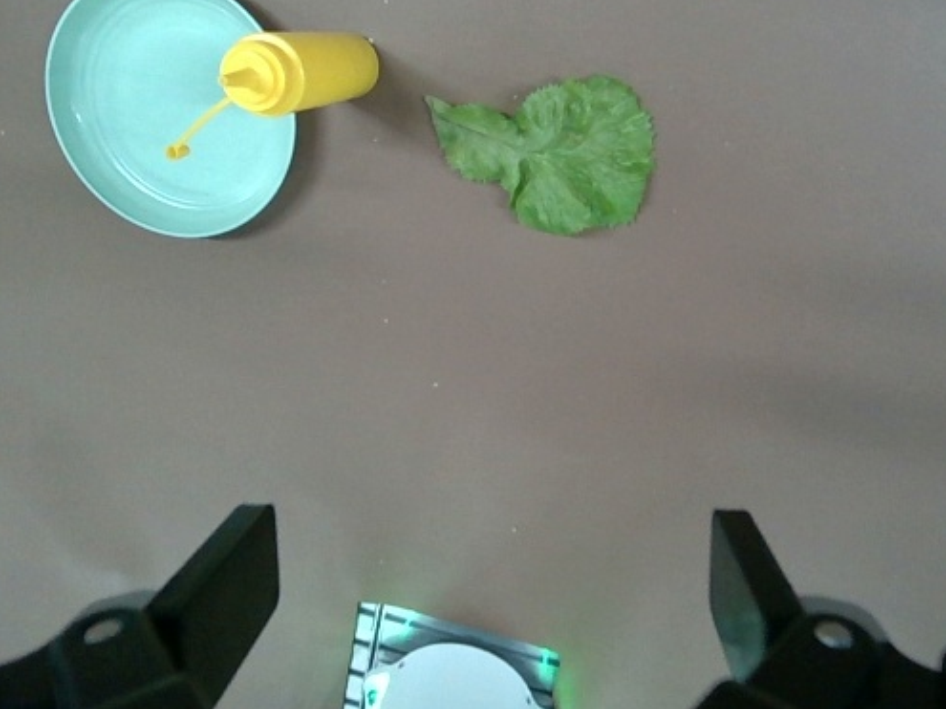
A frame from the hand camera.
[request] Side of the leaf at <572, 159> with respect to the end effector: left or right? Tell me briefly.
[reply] Hmm, right.
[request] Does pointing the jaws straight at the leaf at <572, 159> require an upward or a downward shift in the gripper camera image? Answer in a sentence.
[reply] Shift up, then it points at the leaf at <572, 159>.
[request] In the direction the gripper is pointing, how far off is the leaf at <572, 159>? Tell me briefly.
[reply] Close to 38.4cm.
